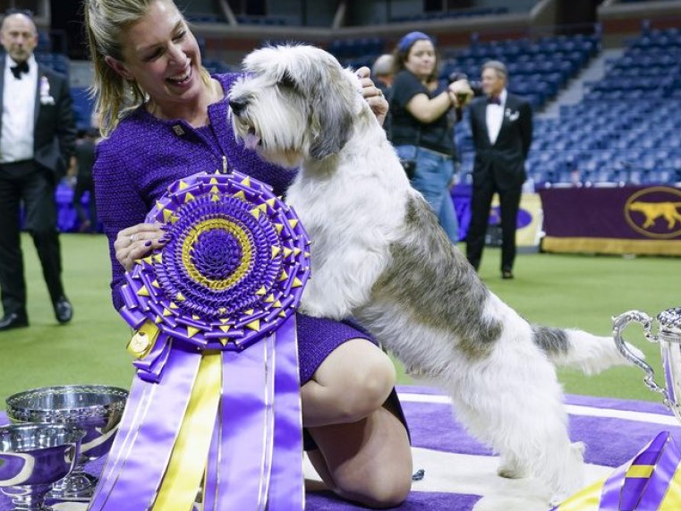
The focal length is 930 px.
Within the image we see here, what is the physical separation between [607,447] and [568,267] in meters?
6.29

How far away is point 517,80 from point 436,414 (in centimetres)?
1745

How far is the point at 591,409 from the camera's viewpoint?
345cm

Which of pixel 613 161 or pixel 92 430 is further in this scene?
pixel 613 161

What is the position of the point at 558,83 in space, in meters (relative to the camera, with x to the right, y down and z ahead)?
(4.69, -3.69, 19.74)

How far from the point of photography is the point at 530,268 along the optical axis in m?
9.01

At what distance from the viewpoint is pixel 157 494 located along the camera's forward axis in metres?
2.21

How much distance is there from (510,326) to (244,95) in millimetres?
896

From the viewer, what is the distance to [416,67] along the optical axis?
515 cm

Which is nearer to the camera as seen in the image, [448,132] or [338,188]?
[338,188]

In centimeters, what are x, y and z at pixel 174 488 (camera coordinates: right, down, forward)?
(-39, 55, 222)

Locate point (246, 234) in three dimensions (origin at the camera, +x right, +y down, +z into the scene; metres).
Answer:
(-0.23, -0.05, 2.31)

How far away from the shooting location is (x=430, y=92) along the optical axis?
5337 millimetres

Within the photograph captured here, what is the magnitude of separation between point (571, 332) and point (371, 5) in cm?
2558

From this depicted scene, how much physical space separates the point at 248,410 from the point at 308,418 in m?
0.20

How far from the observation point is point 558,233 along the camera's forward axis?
1052 centimetres

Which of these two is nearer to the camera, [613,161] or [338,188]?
[338,188]

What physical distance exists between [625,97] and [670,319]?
15.8 meters

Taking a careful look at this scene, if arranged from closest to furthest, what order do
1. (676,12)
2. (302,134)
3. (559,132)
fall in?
(302,134) → (559,132) → (676,12)

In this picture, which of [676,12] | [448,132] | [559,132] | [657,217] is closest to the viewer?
[448,132]

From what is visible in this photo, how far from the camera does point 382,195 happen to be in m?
2.34

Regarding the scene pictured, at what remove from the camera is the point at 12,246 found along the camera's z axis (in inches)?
218

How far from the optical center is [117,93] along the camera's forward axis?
2.58 m
